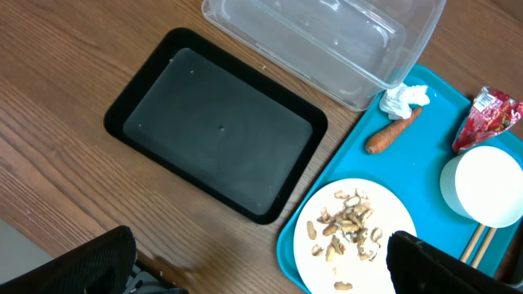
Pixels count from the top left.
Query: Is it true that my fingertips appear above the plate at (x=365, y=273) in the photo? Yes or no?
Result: yes
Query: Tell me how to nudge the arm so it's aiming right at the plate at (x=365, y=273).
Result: 0.151 meters right and 0.261 meters down
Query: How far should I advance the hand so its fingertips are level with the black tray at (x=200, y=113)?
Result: 0.310 meters
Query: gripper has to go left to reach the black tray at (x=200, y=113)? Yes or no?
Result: yes
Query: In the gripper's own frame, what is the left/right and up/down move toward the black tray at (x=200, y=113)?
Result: 0.092 meters left and 0.057 meters down
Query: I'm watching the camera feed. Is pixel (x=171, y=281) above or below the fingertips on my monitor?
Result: below
